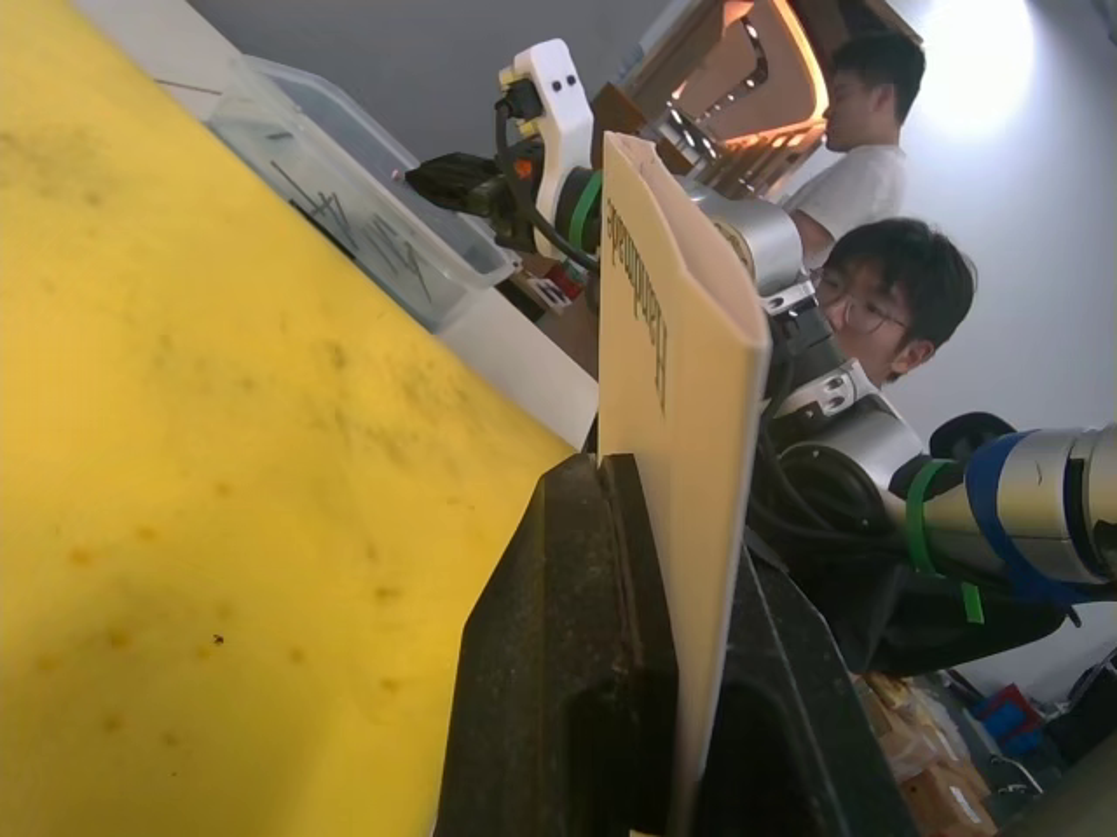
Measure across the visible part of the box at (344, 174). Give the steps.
True size ≈ 18.9 cm
Endpoints: (234, 70), (470, 293)
Size in pixels = sqrt((470 - 234)^2 + (293 - 70)^2) = 325 px
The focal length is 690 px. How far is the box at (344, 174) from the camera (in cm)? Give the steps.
Depth = focal length * true size / size in pixels = 690 * 18.9 / 325 = 40.1 cm
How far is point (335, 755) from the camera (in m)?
0.183
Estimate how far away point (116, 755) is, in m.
0.147
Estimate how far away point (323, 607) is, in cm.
21.4
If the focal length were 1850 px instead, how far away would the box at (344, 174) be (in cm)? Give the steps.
Depth = focal length * true size / size in pixels = 1850 * 18.9 / 325 = 107.6 cm
